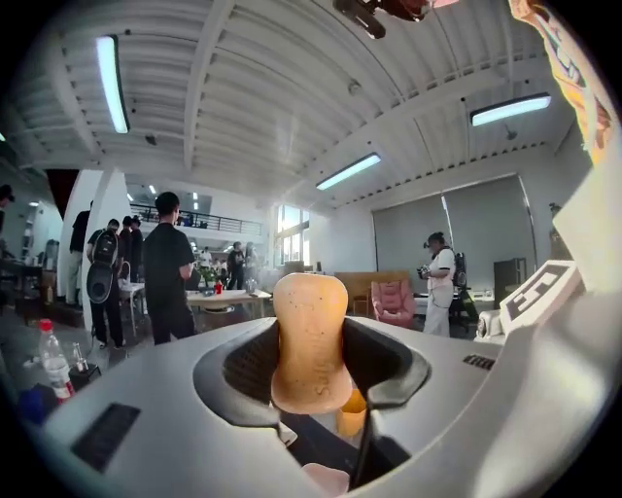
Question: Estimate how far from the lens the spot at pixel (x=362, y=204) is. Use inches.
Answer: 170.6

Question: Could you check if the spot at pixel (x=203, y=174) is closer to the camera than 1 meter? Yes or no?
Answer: No

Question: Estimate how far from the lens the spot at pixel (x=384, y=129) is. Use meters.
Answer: 1.742

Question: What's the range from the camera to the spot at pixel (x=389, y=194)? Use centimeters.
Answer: 366.0

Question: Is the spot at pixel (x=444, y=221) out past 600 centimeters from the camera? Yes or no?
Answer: No

